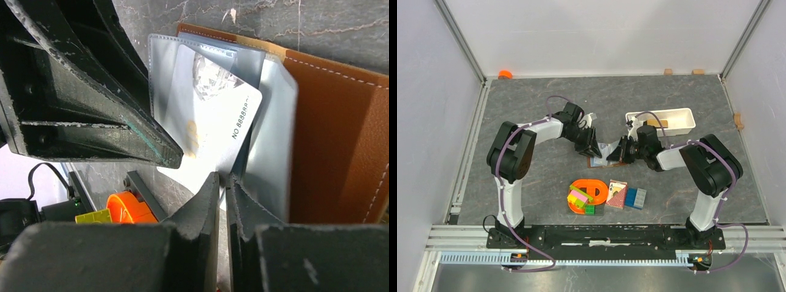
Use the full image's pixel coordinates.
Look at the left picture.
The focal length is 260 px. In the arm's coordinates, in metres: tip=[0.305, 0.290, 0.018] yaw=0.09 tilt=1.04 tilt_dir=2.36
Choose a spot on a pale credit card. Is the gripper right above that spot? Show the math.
Pale credit card: pixel (212, 121)
Spot straight below the gripper: (239, 172)
Gap right in the picture ≈ 0.000 m
Gap up in the picture ≈ 0.031 m
Picture right, in the arm's axes = (cos(yaw), sin(yaw)) = (cos(0.09), sin(0.09)) = (0.996, 0.090)
Picture up, in the arm's axes = (-sin(yaw), cos(yaw)) = (-0.090, 0.996)
Move = gap right × picture right + gap up × picture up = 0.000 × (0.996, 0.090) + 0.031 × (-0.090, 0.996) = (-0.003, 0.031) m
Goal = tip + move = (0.305, 0.290) + (-0.003, 0.031) = (0.302, 0.321) m
Length of the move = √((-0.003)² + 0.031²) = 0.031 m
Lined up (within 0.02 m)? 0.031 ≥ 0.02, so no
